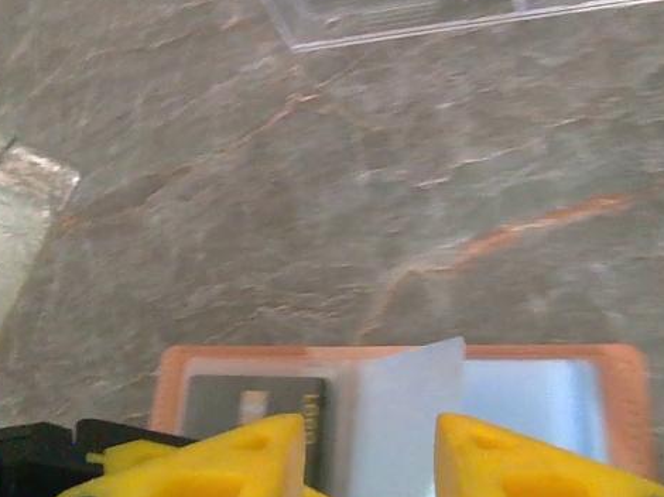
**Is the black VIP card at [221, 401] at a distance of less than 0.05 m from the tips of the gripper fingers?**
Nope.

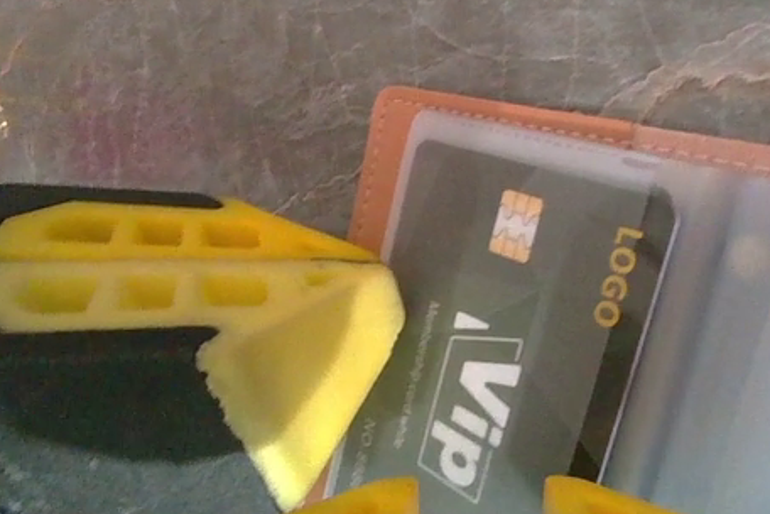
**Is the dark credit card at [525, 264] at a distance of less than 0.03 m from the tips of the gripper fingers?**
Nope.

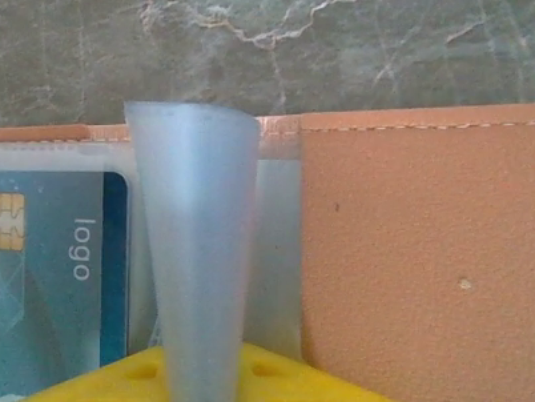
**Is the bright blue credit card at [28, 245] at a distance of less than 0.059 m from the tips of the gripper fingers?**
Yep.

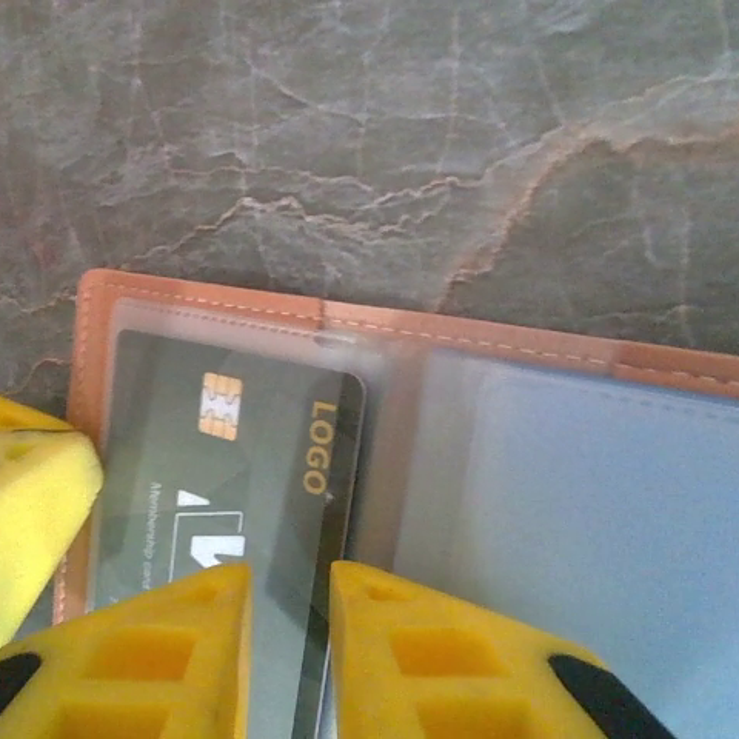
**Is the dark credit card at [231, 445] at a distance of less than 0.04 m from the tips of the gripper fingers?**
Yep.

